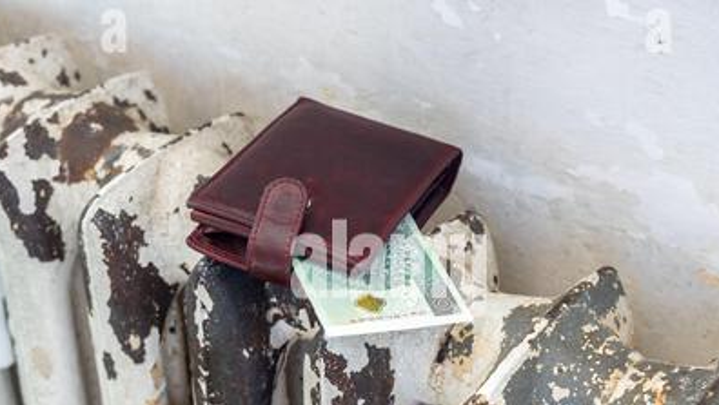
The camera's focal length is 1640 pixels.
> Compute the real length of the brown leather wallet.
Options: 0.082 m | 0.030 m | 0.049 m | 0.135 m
0.135 m
